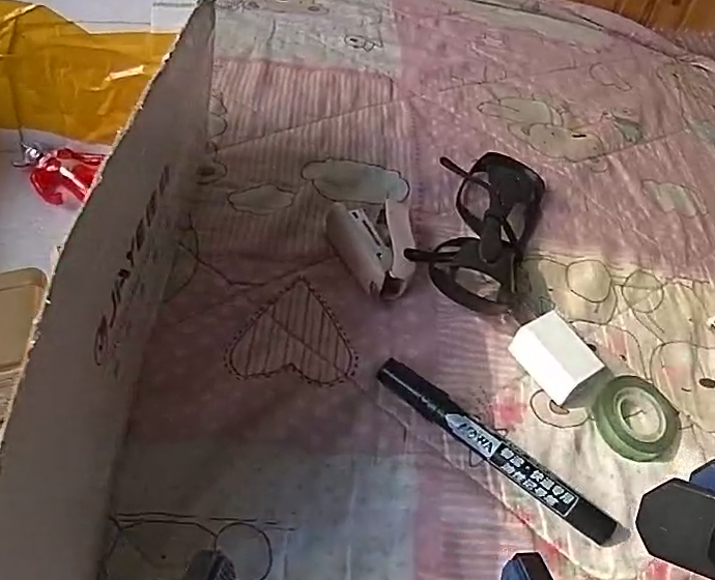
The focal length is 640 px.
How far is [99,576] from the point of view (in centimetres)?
22.1

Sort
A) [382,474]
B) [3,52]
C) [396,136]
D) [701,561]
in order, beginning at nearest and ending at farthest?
[701,561]
[382,474]
[3,52]
[396,136]

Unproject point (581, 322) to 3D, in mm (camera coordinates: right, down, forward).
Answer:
(133, 17, 361)

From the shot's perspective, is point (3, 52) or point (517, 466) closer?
point (517, 466)

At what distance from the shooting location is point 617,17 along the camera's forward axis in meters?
0.690

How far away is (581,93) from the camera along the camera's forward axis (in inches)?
22.05

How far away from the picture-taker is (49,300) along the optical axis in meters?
0.157

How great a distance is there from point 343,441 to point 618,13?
0.673 metres

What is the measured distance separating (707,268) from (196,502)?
0.386m

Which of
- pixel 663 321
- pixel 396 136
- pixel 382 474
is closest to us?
pixel 382 474

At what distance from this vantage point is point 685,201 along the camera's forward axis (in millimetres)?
476

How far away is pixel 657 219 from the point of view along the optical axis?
448 millimetres

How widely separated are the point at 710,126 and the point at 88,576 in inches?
26.73

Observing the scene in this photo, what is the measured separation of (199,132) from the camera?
1.119 ft

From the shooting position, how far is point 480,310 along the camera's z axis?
32.9 cm

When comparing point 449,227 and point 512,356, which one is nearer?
point 512,356

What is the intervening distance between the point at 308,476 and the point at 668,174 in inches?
16.33

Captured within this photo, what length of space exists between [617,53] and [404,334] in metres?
0.524

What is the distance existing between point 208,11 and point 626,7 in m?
0.595

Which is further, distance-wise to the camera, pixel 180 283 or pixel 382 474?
pixel 180 283

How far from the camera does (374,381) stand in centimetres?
30.6

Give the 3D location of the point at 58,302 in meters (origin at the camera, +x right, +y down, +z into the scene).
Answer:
(-0.083, 0.001, 0.164)

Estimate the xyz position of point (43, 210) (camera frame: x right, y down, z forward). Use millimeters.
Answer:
(-187, -54, 347)
